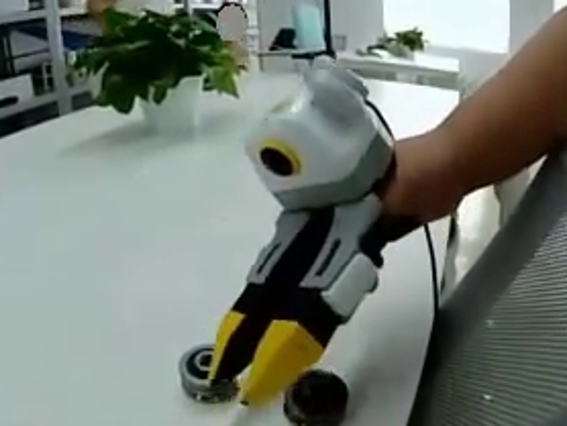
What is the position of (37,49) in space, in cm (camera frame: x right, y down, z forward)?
(-170.5, -124.7, 261.1)

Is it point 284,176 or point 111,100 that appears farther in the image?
point 111,100

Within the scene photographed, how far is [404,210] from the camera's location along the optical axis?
0.272 metres

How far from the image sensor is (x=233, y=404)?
0.267 meters

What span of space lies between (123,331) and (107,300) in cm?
5.2

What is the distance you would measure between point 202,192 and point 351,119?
396 mm

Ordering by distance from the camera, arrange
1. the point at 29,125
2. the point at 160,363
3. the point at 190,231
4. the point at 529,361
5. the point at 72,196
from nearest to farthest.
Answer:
the point at 529,361 → the point at 160,363 → the point at 190,231 → the point at 72,196 → the point at 29,125

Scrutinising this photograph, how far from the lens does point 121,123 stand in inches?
43.03

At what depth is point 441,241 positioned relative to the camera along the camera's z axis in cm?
48.7

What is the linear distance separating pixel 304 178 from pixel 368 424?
162 millimetres

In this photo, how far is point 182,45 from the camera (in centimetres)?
83.7

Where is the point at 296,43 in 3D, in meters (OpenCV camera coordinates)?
(0.088, -0.888, 2.152)

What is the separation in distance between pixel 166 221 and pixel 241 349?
312mm

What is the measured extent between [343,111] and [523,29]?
5.493 metres

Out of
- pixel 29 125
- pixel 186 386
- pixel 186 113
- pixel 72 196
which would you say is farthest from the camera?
pixel 29 125

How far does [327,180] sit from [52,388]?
24.4 centimetres

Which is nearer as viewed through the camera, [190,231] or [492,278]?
[492,278]

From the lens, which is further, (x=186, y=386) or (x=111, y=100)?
(x=111, y=100)

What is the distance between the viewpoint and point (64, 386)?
27.0 cm

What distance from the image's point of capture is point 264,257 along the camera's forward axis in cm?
28.2

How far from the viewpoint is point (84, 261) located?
43.3 centimetres

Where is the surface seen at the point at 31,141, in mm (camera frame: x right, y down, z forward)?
(-646, -207, 986)

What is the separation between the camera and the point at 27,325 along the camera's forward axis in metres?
0.330
